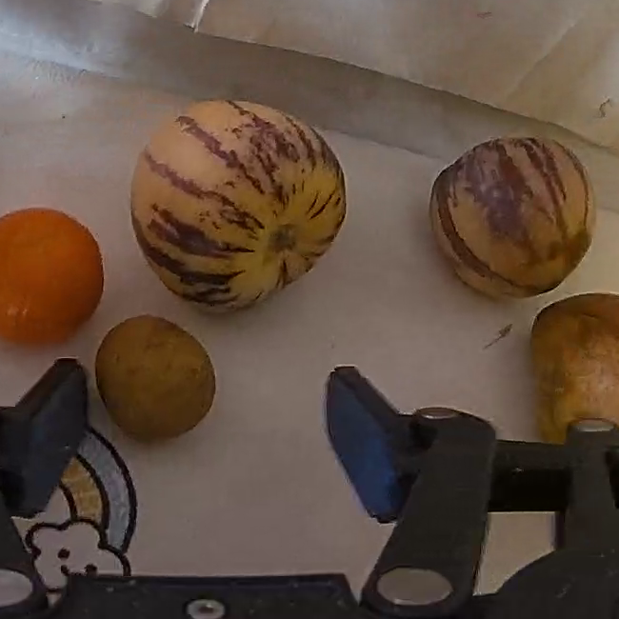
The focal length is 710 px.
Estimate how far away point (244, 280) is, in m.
0.17
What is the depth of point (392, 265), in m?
0.21
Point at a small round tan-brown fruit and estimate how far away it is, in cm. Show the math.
Position in the image: (152, 369)
Opposite edges: (126, 320), (182, 432)
Apparent span = sqrt((182 - 126)^2 + (432 - 320)^2) = 125 px
Physical span: about 2.9 cm
Depth = focal length * physical span / apparent span = 710 * 2.9 / 125 = 16.5 cm
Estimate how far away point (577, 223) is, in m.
0.18
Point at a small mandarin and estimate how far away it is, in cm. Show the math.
Position in the image: (36, 267)
Opposite edges: (34, 208), (34, 344)
Apparent span = 344 - 208 = 136 px
Physical span: about 3.2 cm
Depth = focal length * physical span / apparent span = 710 * 3.2 / 136 = 16.7 cm
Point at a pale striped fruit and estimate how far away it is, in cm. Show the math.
Position in the image: (237, 193)
Opposite edges: (148, 260), (321, 137)
Apparent span = sqrt((321 - 148)^2 + (260 - 137)^2) = 212 px
Physical span: about 5.1 cm
Depth = focal length * physical span / apparent span = 710 * 5.1 / 212 = 17.1 cm
